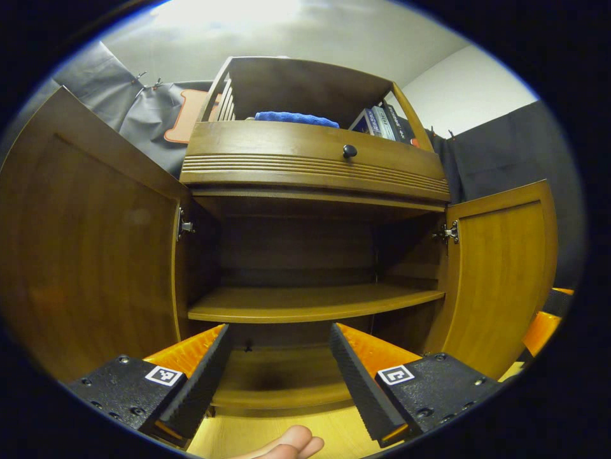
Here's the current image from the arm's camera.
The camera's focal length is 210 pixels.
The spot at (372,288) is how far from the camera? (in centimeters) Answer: 51.4 centimeters
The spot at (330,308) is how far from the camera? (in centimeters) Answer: 33.3 centimeters
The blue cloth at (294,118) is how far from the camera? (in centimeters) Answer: 35.2 centimeters
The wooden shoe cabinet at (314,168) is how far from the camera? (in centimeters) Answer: 31.0 centimeters
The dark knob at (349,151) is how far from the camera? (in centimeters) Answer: 31.6 centimeters
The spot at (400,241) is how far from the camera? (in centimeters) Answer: 55.7 centimeters
